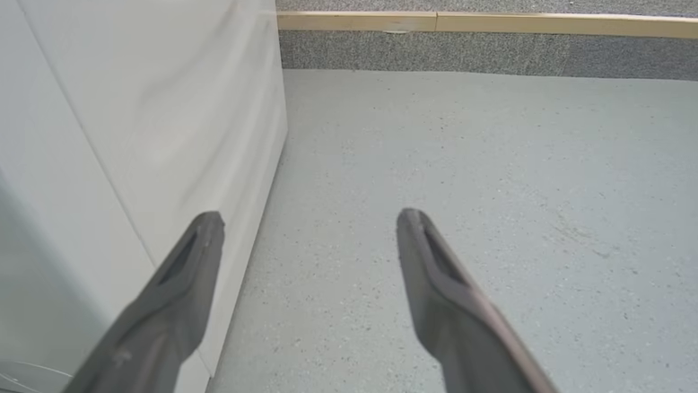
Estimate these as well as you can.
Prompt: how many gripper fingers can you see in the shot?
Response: Two

Prompt: Which sits in front relative to the camera, pixel 538,149 or pixel 110,192? Answer in JSON.
Response: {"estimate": "pixel 110,192"}

Prompt: Need to know the nearer one: the spot located at 97,62 or pixel 525,205. Answer in JSON.
Response: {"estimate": "spot located at 97,62"}

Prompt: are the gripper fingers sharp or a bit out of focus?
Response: A bit out of focus

Prompt: For the log: distance between the spot located at 97,62 and pixel 110,192, in inches? Answer in JSON.
Response: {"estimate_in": 3.0}

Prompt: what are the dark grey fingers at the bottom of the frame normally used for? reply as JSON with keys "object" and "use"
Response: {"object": "gripper fingers", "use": "grasping and holding objects"}

